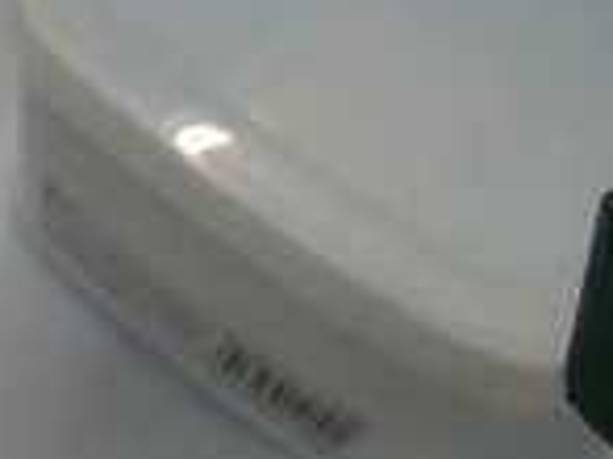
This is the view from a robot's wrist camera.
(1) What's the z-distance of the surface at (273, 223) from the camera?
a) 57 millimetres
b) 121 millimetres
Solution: b
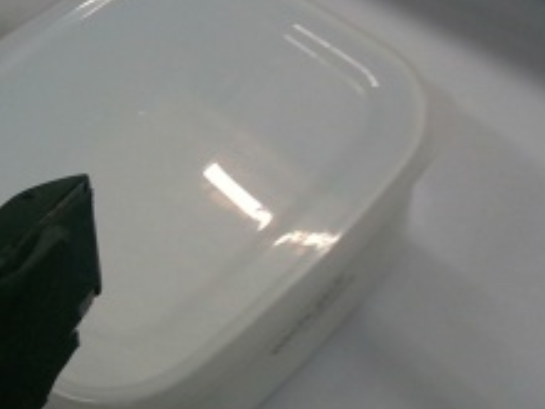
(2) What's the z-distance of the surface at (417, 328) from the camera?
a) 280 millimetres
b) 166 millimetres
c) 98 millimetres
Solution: b
